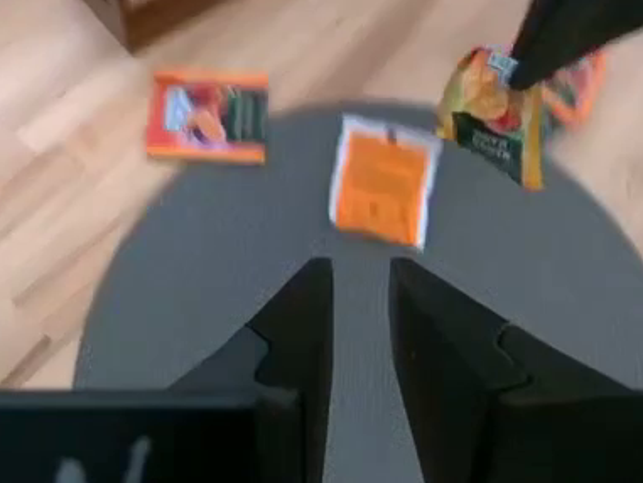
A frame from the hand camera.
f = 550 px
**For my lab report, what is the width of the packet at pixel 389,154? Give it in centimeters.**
6.6 centimetres

